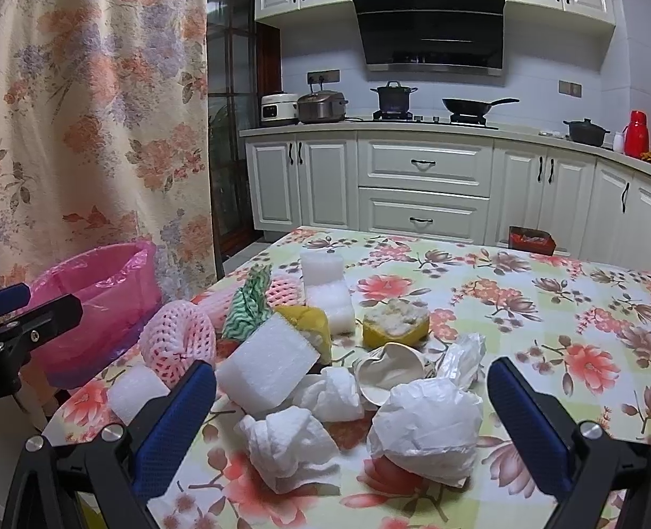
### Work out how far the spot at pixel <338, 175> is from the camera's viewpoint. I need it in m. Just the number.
1.84

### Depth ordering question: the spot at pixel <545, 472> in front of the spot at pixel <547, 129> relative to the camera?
Yes.

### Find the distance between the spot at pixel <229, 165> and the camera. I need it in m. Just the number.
2.16

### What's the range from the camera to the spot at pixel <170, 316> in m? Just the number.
0.29

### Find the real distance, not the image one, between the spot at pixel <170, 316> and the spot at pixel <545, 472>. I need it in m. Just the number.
0.31

